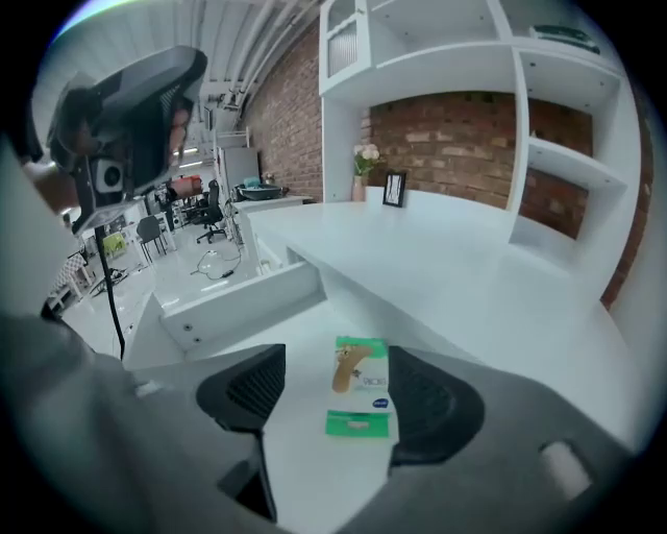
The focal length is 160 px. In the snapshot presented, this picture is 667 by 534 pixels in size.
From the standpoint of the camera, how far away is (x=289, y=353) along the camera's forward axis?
8.23 inches

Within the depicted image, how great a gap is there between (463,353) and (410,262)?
146 mm

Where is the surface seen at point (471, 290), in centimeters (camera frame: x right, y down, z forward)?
(17.1, 2.9, 15.9)

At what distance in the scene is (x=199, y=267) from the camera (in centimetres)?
180.9

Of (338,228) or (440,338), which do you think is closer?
(440,338)

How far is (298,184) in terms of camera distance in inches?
60.75

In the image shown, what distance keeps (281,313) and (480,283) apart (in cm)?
32.3

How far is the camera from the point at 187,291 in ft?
4.552

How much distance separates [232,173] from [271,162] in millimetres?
696

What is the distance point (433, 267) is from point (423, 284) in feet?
0.180

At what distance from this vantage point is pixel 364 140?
0.780 metres

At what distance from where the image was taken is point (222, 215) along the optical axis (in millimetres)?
2720

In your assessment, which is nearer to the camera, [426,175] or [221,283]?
[426,175]

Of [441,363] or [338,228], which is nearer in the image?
[441,363]

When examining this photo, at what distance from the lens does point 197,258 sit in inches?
80.12

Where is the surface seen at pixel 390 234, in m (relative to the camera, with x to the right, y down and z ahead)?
(0.125, -0.073, 0.335)

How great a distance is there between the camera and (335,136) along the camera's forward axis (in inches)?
24.78

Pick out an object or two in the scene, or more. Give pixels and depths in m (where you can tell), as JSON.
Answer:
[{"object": "little box", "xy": [359, 401]}, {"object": "drawer", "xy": [240, 297], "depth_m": 0.226}]
